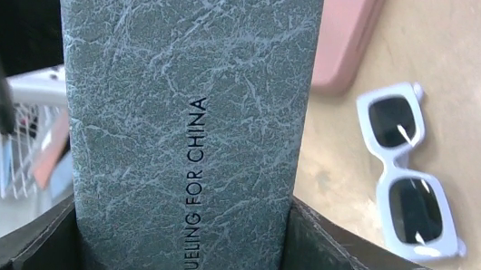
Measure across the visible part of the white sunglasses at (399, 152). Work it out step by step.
Actual size ~ 14.5 cm
Opposite edges: (382, 87), (429, 261)
Size in pixels = sqrt((429 - 382)**2 + (261 - 87)**2) = 180 px
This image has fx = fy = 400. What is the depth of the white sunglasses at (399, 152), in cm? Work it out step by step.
Depth = focal length * actual size / size in pixels = 400 * 14.5 / 180 = 32.2 cm
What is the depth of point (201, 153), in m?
0.11
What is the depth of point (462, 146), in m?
0.30
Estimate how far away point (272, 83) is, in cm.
10.6
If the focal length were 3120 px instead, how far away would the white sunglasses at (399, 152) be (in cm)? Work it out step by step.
Depth = focal length * actual size / size in pixels = 3120 * 14.5 / 180 = 251.3 cm
